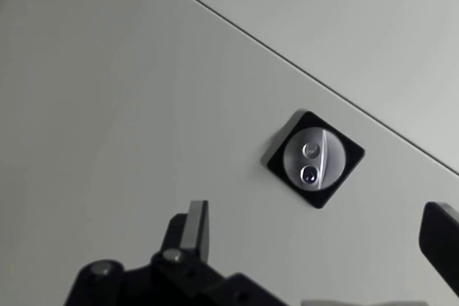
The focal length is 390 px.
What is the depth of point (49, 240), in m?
0.64
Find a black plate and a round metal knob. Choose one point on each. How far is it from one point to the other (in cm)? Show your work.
Black plate: pixel (354, 153), depth ≈ 46.7 cm
Round metal knob: pixel (315, 159), depth ≈ 47.4 cm
Difference in the image plane ≈ 4.6 cm
Depth difference = 47.4 − 46.7 = 0.7 cm
Straight-line distance = √(difference in the image plane² + depth difference²) = √(4.6² + 0.7²) = 4.7 cm
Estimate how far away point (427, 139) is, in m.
0.44
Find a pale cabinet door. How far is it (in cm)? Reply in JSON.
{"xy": [104, 133], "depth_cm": 62.3}
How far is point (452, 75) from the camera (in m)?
0.44
